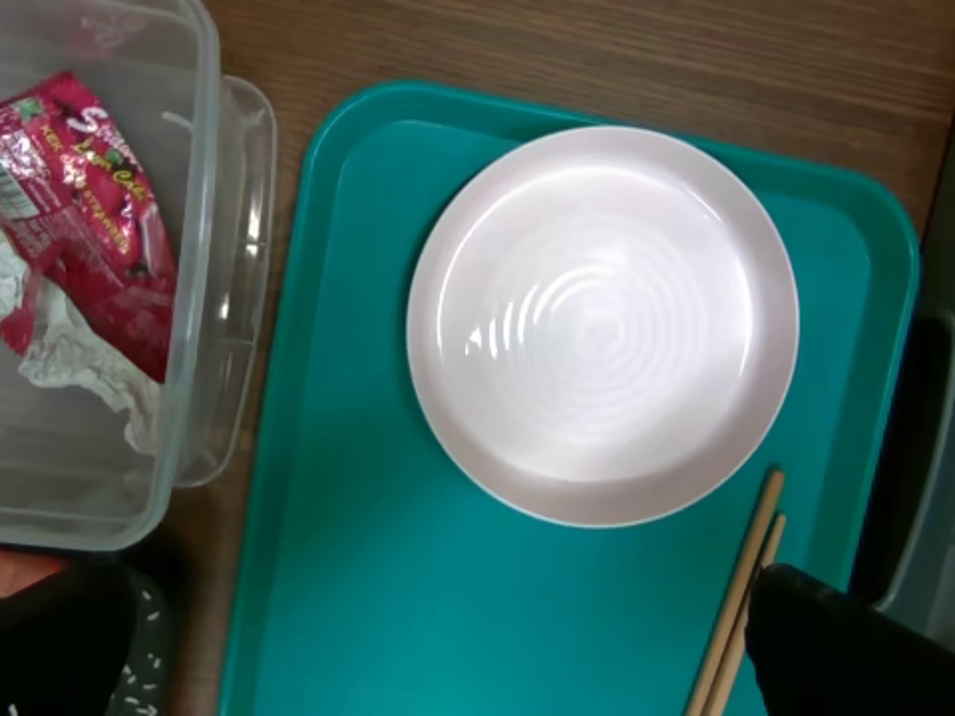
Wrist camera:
Question: Quick one: lateral offset from the jaws to the red wrapper?
a. right by 16.7 cm
b. left by 16.7 cm
Answer: b

Question: Determine, in the wrist camera frame, whether the TCP must shift up or down to point straight at the red wrapper.
a. down
b. up
Answer: b

Question: Along the approach direction, how far must the gripper still advance to reach the plate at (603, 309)?
a. 12.0 cm
b. 22.4 cm
c. 6.5 cm
Answer: b

